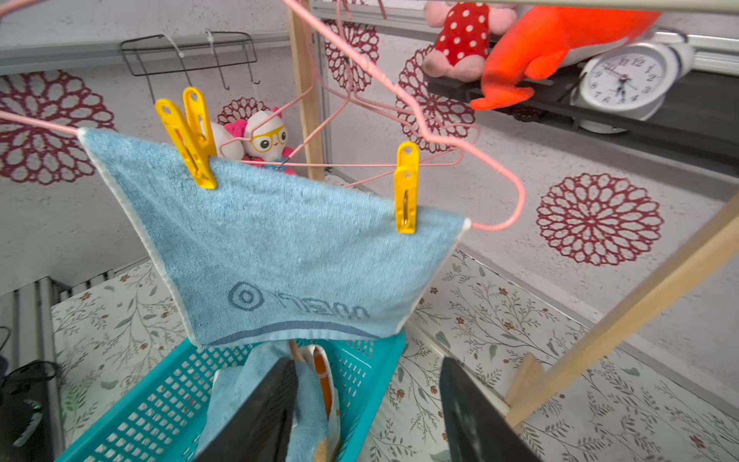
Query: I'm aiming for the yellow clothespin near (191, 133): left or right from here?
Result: Going by the photo, left.
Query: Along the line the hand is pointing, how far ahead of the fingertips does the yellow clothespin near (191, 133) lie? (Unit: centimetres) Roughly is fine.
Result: Around 10cm forward.
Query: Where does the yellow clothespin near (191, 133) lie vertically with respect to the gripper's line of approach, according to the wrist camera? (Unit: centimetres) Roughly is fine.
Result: A correction of 6cm up.
